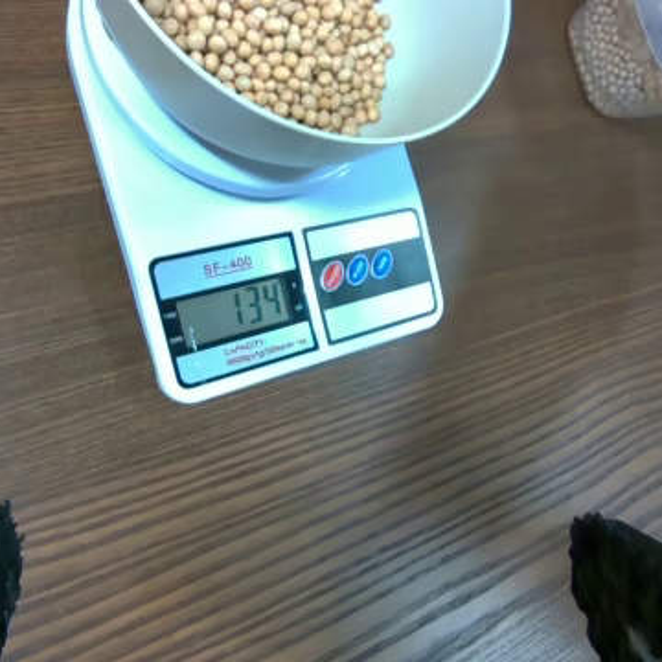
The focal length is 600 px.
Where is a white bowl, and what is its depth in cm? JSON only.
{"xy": [449, 34], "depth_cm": 25.8}
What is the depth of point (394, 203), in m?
0.299
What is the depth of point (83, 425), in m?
0.243
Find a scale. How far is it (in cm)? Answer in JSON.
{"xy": [282, 260], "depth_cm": 27.0}
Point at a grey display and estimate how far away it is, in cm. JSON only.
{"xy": [245, 309], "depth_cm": 26.2}
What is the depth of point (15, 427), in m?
0.233
